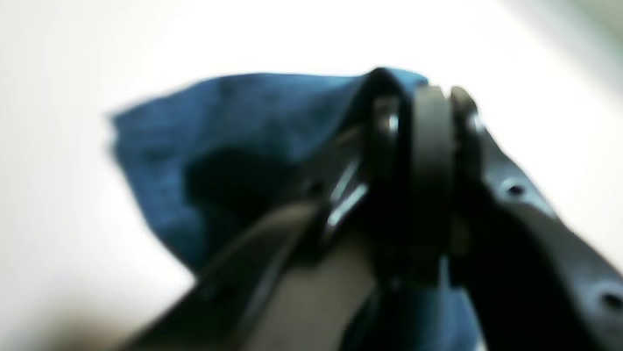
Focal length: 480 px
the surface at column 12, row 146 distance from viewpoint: 12.6 inches
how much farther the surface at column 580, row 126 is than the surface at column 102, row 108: 6.9 inches
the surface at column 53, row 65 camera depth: 13.8 inches
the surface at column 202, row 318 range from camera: 2.6 inches
